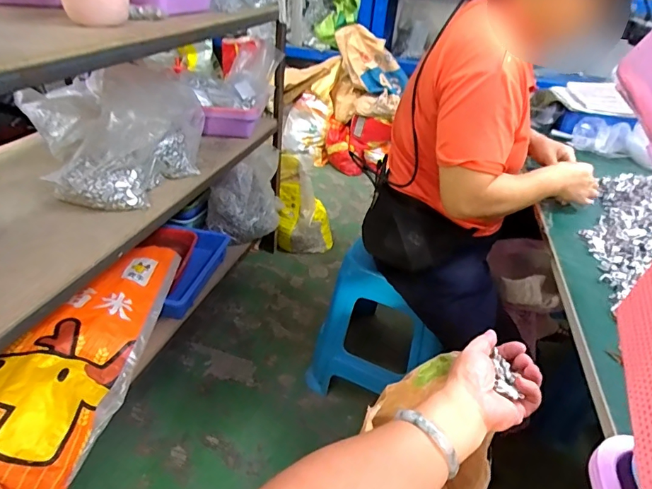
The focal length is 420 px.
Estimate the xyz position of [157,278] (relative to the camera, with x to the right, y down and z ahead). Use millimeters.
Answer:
(-482, 96, 1201)

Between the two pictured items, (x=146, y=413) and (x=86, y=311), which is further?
(x=146, y=413)

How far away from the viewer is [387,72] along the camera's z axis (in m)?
2.46

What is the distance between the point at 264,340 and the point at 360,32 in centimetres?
182.7

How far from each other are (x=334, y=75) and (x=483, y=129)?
2.01 metres

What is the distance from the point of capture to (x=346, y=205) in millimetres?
2315

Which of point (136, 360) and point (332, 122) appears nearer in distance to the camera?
point (136, 360)

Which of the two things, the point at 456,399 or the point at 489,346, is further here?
the point at 489,346

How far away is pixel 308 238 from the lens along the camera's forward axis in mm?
1860

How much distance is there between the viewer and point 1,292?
753 mm

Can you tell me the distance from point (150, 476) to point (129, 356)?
0.33m

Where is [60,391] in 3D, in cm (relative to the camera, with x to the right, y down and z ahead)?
(-53.1, 29.3, 84.0)

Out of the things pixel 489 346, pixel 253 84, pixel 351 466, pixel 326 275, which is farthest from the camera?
pixel 326 275

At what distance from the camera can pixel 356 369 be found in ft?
3.96

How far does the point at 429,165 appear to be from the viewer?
83.5 cm

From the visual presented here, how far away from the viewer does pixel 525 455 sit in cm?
107.8

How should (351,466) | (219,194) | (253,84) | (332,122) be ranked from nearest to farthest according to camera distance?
(351,466) → (253,84) → (219,194) → (332,122)

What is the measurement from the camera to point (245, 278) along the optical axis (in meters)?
1.72

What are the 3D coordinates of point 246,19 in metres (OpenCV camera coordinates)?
(-0.226, -0.640, 1.195)

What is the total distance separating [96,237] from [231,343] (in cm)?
65.6

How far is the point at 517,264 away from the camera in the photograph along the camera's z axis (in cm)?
115.3

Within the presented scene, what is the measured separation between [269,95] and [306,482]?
1.32 meters

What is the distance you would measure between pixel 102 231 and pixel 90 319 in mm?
227
